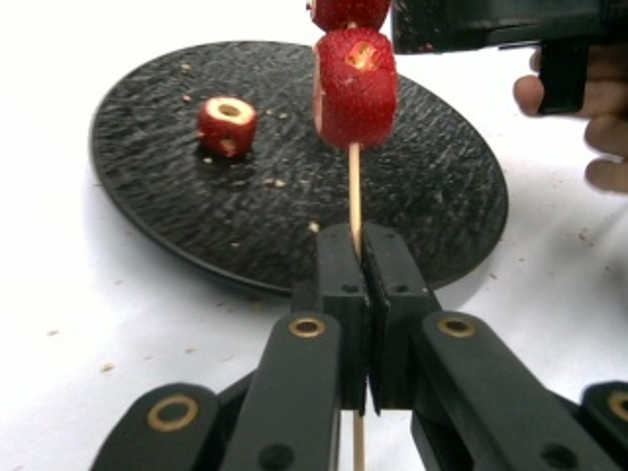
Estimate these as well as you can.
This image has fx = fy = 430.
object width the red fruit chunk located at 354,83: 0.7 inches.
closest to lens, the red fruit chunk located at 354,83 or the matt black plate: The red fruit chunk.
